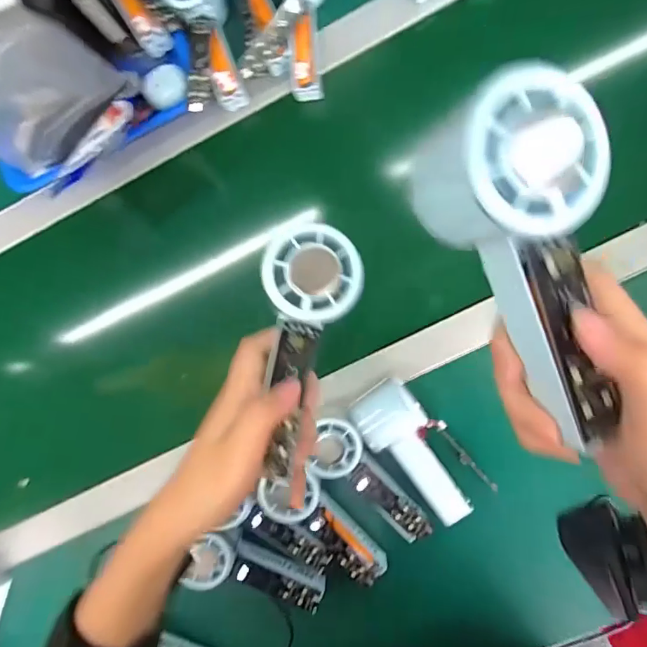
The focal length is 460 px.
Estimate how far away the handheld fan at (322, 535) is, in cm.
44.9
